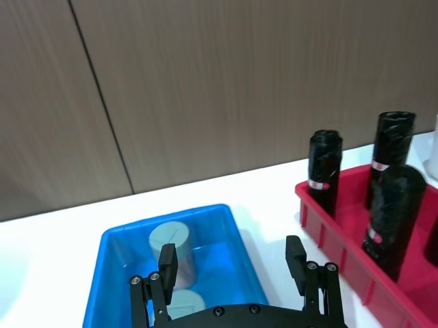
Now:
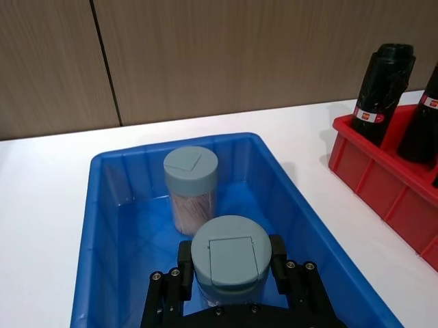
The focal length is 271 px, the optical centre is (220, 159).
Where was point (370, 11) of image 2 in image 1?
[333, 83]
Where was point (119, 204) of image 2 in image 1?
[125, 265]
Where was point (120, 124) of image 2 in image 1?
[133, 192]
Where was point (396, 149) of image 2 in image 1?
[364, 201]
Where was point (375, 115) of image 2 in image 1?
[321, 184]
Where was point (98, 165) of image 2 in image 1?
[106, 238]
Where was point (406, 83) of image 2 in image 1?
[339, 159]
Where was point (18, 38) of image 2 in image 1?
[57, 140]
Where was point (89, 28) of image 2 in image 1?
[105, 127]
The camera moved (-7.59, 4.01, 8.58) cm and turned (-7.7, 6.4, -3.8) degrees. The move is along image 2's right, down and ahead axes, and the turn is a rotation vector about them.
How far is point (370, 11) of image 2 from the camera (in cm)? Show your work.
Same point in image 1: (333, 83)
Lens distortion: small
With the camera's turn undone = (333, 83) rotated by (7.7, -6.4, 3.8) degrees = (309, 53)
Parallax in x = 309 - 370 = -61 px
Pixels from centre = 309 - 220 = 89 px
Depth = (focal length · move right - pixels from centre · move ahead) / parallax = (271 · (-7.59) - 89 · 8.58) / (-61) = (-2056.89 - 763.62) / (-61) = -2820.51 / (-61) = 46.2 cm
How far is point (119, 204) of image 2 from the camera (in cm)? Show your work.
Same point in image 1: (125, 265)
Lens distortion: small
With the camera's turn undone = (125, 265) rotated by (7.7, -6.4, 3.8) degrees = (88, 221)
Parallax in x = 88 - 119 = -31 px
Pixels from centre = 88 - 220 = -132 px
Depth = (focal length · move right - pixels from centre · move ahead) / parallax = (271 · (-7.59) - (-132) · 8.58) / (-31) = (-2056.89 - (-1132.56)) / (-31) = -924.33 / (-31) = 29.8 cm
